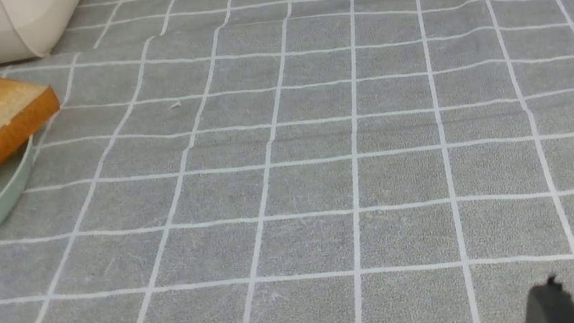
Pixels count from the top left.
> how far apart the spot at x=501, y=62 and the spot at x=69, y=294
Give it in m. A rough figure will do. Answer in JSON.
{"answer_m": 0.27}
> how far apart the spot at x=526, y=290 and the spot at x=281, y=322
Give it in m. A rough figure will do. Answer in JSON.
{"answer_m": 0.10}
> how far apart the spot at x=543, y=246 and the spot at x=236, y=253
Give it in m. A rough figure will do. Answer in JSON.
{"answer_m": 0.13}
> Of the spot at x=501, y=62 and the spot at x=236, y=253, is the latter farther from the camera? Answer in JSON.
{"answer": false}
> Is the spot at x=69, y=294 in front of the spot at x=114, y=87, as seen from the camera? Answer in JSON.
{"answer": true}
